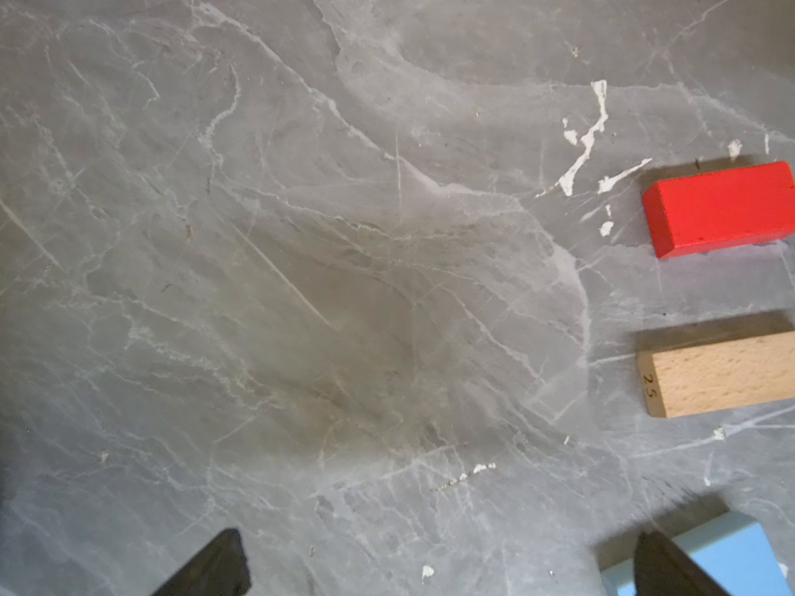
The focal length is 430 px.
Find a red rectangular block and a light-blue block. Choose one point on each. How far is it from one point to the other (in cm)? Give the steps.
Red rectangular block: pixel (733, 207), depth ≈ 18.2 cm
Light-blue block: pixel (729, 549), depth ≈ 15.6 cm
Gap across the image ≈ 12.5 cm
Depth gap = 18.2 − 15.6 = 2.6 cm
Distance = √(gap across the image² + depth gap²) = √(12.5² + 2.6²) = 12.8 cm
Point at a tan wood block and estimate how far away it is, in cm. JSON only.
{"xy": [784, 366], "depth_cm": 16.9}
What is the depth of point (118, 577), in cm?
16.4
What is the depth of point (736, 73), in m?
0.21
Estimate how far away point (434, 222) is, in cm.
19.3
